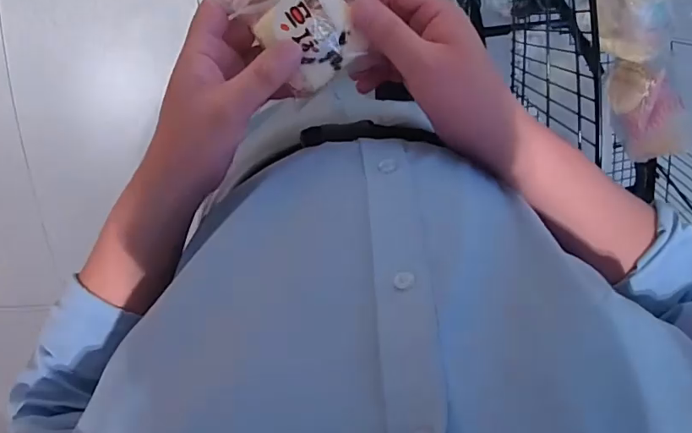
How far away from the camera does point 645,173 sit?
110.8 cm

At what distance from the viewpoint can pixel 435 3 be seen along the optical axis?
1.038 feet

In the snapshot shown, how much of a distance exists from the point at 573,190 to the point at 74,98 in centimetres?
134.3

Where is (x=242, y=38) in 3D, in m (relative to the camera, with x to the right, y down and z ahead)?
(-0.071, -0.122, 0.339)

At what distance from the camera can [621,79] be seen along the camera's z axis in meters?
0.88

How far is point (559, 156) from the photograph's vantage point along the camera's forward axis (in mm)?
330

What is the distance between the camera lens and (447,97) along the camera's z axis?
1.059 feet

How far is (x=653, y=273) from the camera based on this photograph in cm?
32.5

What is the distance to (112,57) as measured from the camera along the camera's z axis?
1.27 metres

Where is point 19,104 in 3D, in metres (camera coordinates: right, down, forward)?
(-0.917, -0.294, 1.232)

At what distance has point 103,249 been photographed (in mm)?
339

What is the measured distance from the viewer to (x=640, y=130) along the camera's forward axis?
0.91m

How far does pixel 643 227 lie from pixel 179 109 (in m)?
0.33

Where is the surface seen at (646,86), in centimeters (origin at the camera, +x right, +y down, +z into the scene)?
(58.6, -23.0, 86.4)
